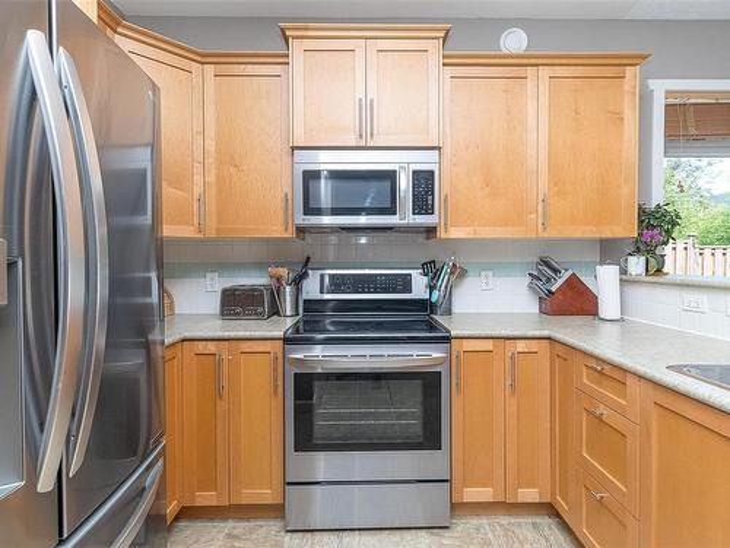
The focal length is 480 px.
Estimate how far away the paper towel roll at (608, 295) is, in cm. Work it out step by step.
Edge pixels: (607, 264), (609, 321)
Actual size ≈ 28.4 cm
Size in pixels = √((609 - 607)² + (321 - 264)²) = 57 px
Distance = focal length · actual size / size in pixels = 480 · 28.4 / 57 = 239.2 cm
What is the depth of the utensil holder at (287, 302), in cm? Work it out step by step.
Edge pixels: (287, 284), (287, 317)
Actual size ≈ 17.8 cm
Size in pixels = 317 - 284 = 33 px
Distance = focal length · actual size / size in pixels = 480 · 17.8 / 33 = 258.9 cm
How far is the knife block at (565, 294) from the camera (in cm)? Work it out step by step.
Edge pixels: (538, 298), (597, 298)
Actual size ≈ 31.9 cm
Size in pixels = 597 - 538 = 59 px
Distance = focal length · actual size / size in pixels = 480 · 31.9 / 59 = 259.5 cm
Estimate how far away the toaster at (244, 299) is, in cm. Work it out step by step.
Edge pixels: (219, 302), (276, 302)
Actual size ≈ 29.1 cm
Size in pixels = 276 - 219 = 57 px
Distance = focal length · actual size / size in pixels = 480 · 29.1 / 57 = 245.1 cm
